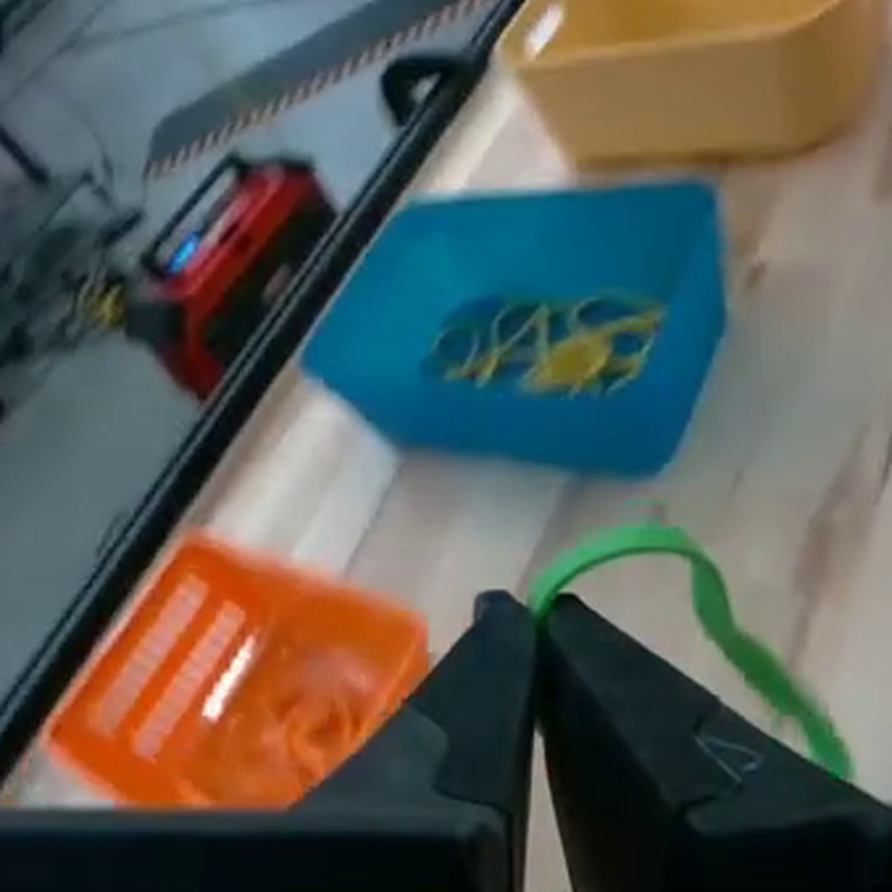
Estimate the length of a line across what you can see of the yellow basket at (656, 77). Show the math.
Real size ≈ 18.9 cm
Opposite edges: (519, 81), (872, 81)
Apparent size = 872 - 519 = 353 px
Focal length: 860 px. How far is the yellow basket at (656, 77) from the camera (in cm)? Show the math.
Depth = focal length · real size / apparent size = 860 · 18.9 / 353 = 46.0 cm
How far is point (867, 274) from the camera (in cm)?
39.1
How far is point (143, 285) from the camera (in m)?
1.74
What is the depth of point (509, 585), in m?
0.38
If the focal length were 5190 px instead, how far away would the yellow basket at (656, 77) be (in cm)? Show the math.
Depth = focal length · real size / apparent size = 5190 · 18.9 / 353 = 277.9 cm
